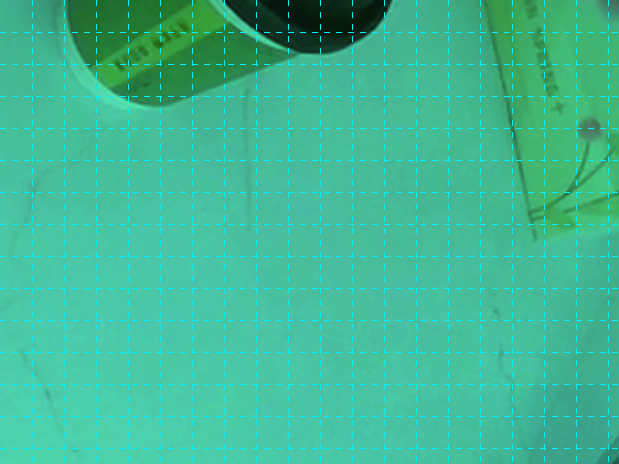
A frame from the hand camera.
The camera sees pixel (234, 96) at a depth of 41 cm.
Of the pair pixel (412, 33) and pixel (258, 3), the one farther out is pixel (412, 33).
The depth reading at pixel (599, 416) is 56 cm.
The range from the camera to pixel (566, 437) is 53 cm.
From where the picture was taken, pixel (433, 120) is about 51 cm away.
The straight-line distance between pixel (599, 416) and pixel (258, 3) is 38 cm.
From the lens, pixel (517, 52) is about 55 cm away.
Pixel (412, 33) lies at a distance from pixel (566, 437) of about 24 cm.
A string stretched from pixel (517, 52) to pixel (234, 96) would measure 21 cm.
